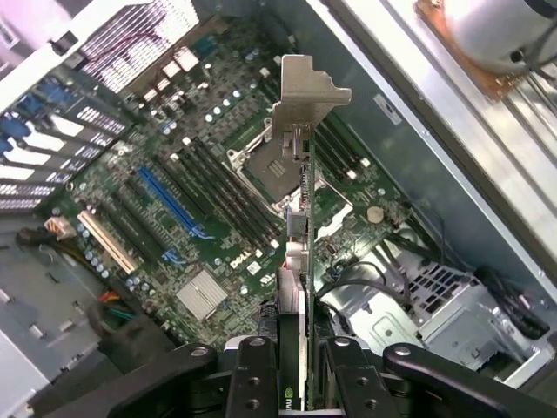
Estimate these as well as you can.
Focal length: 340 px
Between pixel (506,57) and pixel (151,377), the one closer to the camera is pixel (151,377).
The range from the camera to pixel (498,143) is 42 cm.
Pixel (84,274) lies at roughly 38 cm from the camera.
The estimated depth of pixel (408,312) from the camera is 36 cm.
